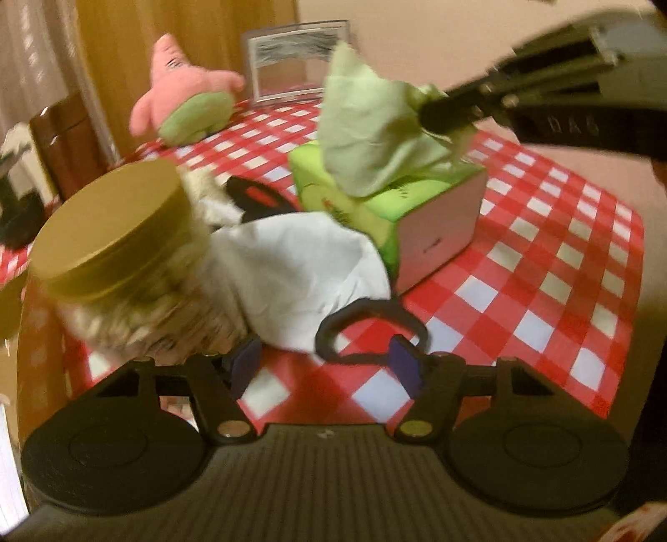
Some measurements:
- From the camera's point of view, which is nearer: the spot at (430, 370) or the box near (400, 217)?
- It looks like the spot at (430, 370) is nearer.
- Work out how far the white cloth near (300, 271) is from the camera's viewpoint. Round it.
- 22 cm or so.
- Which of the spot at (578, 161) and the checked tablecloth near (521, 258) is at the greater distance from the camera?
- It's the spot at (578, 161).
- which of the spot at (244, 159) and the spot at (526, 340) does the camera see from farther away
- I'd go with the spot at (244, 159).
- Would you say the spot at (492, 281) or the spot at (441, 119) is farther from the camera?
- I think the spot at (492, 281).
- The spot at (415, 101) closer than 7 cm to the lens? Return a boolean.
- false
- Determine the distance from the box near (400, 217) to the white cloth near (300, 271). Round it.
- They're about 9 cm apart.
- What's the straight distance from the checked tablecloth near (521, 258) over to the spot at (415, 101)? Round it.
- The distance is about 18 cm.
